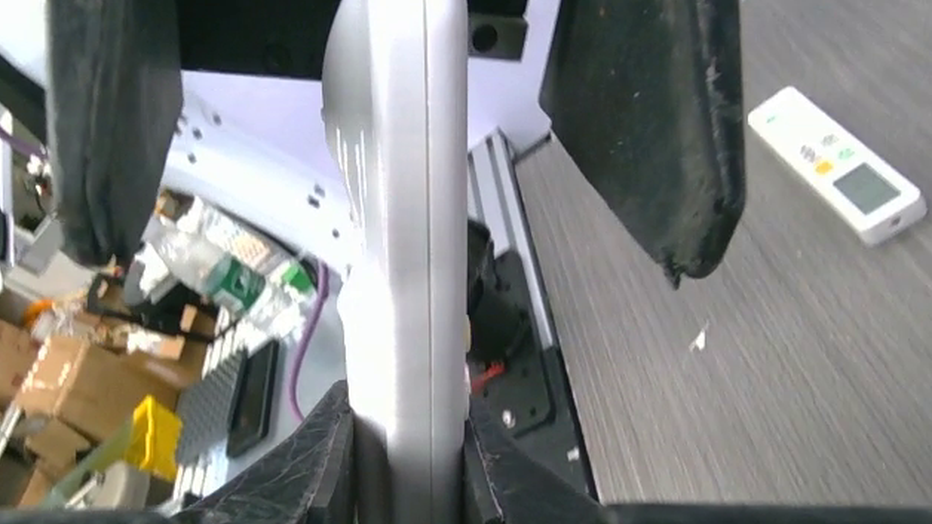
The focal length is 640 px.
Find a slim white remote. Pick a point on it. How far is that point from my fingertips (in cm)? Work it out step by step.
Where the fingertips would meet: at (411, 401), depth ≈ 14.9 cm
Slim white remote: at (837, 164), depth ≈ 40.5 cm
Forward = object depth − fingertip depth = 40.5 − 14.9 = 25.6 cm
Right of the fingertips ≈ 26.6 cm
Down from the fingertips ≈ -12.2 cm
Straight-line distance = √(forward² + right² + down²) = √(25.6² + 26.6² + (-12.2)²) = 38.9 cm
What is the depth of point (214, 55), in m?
0.134
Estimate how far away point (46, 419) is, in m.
2.731
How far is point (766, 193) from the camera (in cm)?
45.5
